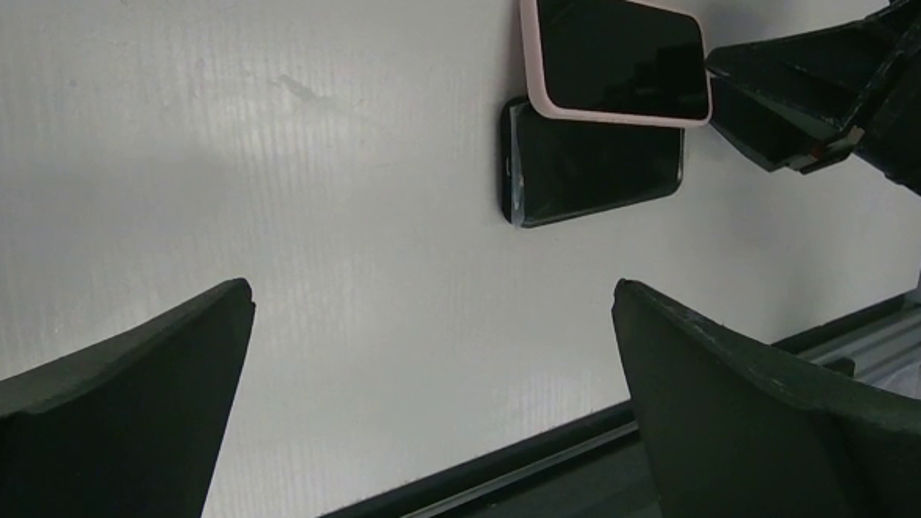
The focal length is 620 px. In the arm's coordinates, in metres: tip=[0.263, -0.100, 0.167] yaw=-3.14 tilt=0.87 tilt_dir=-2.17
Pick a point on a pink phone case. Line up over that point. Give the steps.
Pink phone case: pixel (538, 96)
Where the gripper would land: (245, 201)
Gap right in the picture ≈ 0.151 m
Gap up in the picture ≈ 0.046 m
Picture right, in the arm's axes = (cos(yaw), sin(yaw)) = (cos(-3.14), sin(-3.14)) = (-1.000, -0.002)
Picture up, in the arm's axes = (-sin(yaw), cos(yaw)) = (0.002, -1.000)
Move = gap right * picture right + gap up * picture up = 0.151 * (-1.000, -0.002) + 0.046 * (0.002, -1.000) = (-0.151, -0.046) m
Target = tip + move = (0.263, -0.100) + (-0.151, -0.046) = (0.112, -0.146) m
Length of the move = sqrt((-0.151)^2 + (-0.046)^2) = 0.158 m
Lined up to begin with (within 0.02 m)? 0.158 >= 0.02, so no
